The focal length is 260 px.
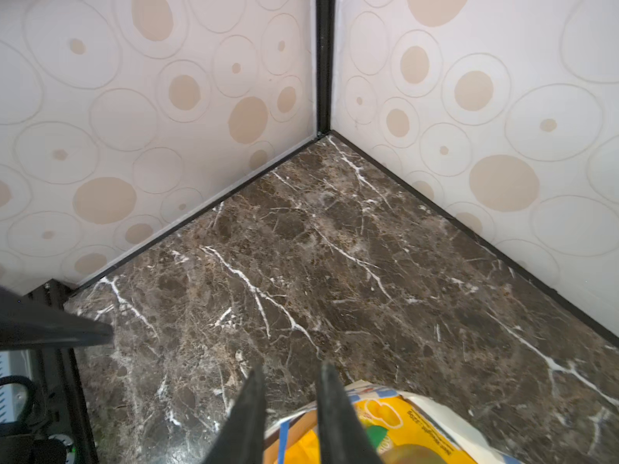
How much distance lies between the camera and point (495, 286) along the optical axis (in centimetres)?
48.3

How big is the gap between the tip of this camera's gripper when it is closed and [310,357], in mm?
361

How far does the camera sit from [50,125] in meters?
0.364

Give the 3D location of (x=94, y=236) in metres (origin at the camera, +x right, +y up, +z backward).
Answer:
(-0.447, -0.009, -0.511)

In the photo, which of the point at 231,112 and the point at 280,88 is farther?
the point at 280,88

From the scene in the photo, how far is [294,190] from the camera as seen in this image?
1.999ft

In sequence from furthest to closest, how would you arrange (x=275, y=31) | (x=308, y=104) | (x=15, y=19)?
(x=308, y=104) → (x=275, y=31) → (x=15, y=19)

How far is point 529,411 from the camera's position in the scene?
38.9 cm

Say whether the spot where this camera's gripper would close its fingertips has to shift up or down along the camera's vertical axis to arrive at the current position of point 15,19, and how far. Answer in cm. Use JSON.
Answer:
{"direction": "up", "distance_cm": 28.8}

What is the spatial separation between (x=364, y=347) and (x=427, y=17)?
50.5 cm

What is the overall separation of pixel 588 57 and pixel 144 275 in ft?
2.414

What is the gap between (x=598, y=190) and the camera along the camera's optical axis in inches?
15.16

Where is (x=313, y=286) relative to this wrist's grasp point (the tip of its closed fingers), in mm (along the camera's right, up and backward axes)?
(13, -45, -394)

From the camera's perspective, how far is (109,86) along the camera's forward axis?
38.3 centimetres

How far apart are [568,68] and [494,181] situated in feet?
0.586

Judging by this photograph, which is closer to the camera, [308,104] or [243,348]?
[243,348]

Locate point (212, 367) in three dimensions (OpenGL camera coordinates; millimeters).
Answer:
(-160, -209, -419)

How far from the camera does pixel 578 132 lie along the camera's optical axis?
36.7 centimetres

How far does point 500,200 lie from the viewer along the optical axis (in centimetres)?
49.4

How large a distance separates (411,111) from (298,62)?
27.3 cm

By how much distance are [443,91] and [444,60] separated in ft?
0.155

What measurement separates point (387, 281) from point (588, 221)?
297 mm

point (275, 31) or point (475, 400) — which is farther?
point (275, 31)

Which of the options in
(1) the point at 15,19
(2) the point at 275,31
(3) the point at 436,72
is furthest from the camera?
(2) the point at 275,31

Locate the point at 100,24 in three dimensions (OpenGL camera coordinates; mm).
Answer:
(-290, 269, -337)

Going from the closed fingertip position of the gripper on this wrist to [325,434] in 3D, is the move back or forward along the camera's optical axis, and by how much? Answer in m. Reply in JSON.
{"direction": "back", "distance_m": 0.024}

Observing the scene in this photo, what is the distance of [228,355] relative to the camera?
0.429 meters
